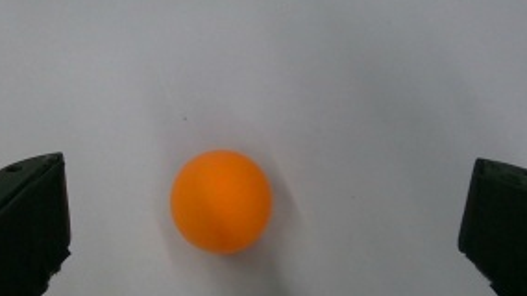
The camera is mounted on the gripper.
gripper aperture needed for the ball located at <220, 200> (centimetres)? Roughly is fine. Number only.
4
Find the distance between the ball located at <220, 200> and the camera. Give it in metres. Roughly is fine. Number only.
0.14
